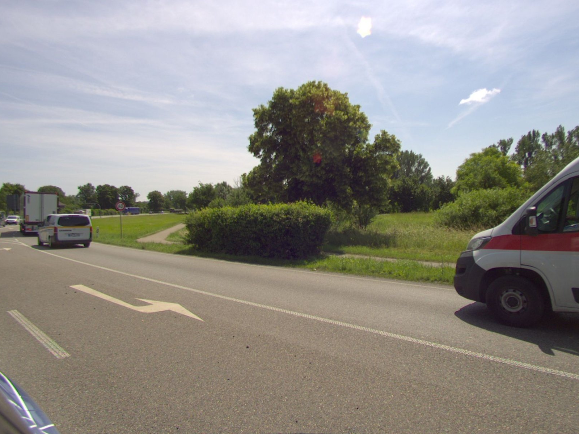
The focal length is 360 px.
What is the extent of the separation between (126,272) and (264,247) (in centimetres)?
485

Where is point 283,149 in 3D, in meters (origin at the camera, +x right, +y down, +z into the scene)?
(-0.30, -3.70, 20.35)

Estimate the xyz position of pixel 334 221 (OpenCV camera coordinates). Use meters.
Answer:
(1.63, 0.14, 12.95)

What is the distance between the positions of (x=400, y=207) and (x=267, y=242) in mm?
36322

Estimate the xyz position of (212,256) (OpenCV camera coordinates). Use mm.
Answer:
(-3186, 1611, 15171)

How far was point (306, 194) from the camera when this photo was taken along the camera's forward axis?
71.2ft

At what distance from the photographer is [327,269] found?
34.8ft

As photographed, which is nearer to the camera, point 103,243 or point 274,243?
point 274,243

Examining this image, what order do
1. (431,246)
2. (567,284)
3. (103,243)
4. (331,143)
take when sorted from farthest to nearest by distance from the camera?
(103,243) > (331,143) > (431,246) > (567,284)

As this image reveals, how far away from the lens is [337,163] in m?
18.5

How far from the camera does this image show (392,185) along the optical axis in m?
20.5

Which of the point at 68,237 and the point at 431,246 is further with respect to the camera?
the point at 68,237

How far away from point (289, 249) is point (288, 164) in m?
8.57

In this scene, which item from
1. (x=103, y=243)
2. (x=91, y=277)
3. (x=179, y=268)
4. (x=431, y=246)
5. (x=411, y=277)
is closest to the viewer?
(x=411, y=277)

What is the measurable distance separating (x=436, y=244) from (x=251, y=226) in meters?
7.87

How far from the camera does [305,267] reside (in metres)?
11.5

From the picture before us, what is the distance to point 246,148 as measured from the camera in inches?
854

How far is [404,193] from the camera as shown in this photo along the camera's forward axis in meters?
45.6

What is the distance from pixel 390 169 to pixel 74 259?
15.2 m

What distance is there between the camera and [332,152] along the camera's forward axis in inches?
673

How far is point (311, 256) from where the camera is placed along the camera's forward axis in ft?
41.2

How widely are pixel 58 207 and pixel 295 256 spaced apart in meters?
29.9
